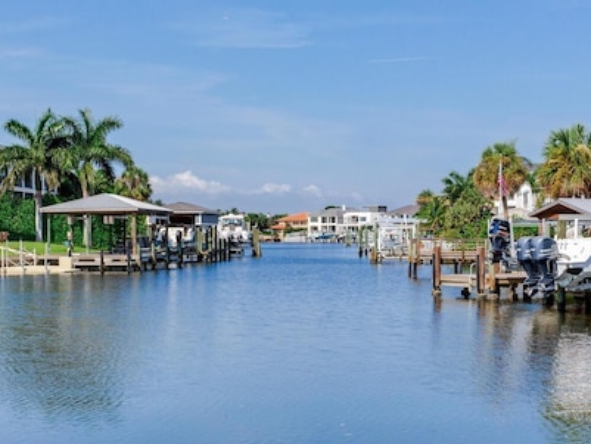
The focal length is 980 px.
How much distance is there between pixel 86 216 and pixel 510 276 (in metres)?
35.0

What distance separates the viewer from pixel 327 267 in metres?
78.5

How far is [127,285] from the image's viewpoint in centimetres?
4798

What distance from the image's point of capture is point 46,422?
49.3 ft

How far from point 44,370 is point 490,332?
12.4 metres

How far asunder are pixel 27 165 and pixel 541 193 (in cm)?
3944

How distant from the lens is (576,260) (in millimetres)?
32156

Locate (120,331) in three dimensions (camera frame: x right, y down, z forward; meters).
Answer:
(-4.91, 3.05, 27.47)

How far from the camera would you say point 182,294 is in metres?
43.0

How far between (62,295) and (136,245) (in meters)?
21.7

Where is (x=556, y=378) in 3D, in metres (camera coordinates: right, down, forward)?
(5.07, 3.03, 19.10)

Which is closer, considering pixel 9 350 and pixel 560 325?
pixel 9 350

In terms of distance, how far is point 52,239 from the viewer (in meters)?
74.3

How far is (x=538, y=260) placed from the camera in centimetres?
3253

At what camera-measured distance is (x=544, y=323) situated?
2861cm

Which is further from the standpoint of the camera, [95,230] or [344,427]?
[95,230]

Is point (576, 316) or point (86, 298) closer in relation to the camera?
point (576, 316)

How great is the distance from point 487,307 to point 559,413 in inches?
718

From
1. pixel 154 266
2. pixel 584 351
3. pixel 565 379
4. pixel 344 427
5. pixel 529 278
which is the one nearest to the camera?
pixel 344 427

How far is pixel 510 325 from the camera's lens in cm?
2837

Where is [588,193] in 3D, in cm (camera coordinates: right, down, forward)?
(2030, -194, 6758)

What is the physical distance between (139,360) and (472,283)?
1902cm

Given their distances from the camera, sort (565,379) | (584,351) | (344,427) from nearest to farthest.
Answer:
(344,427)
(565,379)
(584,351)
